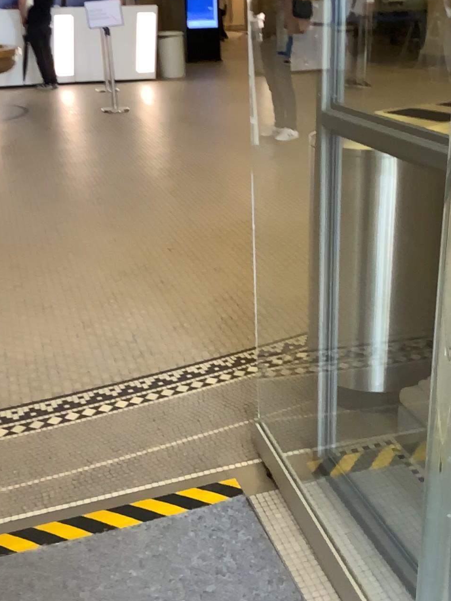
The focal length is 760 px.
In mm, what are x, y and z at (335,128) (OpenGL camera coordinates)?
(291, 454, -1984)

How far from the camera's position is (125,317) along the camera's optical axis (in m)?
3.66

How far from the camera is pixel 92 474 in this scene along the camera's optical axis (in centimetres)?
250

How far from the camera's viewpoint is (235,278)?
4.07m

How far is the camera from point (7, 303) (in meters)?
3.86

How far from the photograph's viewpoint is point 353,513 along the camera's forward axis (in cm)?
226

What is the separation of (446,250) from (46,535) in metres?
1.59

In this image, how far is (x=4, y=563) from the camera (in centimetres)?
214

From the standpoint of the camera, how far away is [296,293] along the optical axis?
3.86 metres

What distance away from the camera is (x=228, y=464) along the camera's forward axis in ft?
8.31

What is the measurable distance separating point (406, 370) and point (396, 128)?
47.4 inches

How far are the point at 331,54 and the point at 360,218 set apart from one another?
0.60 metres

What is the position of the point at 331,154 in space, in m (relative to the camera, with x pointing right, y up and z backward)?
(0.30, 0.41, -2.11)

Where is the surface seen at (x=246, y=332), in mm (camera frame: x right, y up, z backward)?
(96, -144, -3465)

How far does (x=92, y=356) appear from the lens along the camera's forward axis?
3286 millimetres

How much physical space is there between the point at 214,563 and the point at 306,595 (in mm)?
274

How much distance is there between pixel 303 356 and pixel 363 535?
1.16 meters
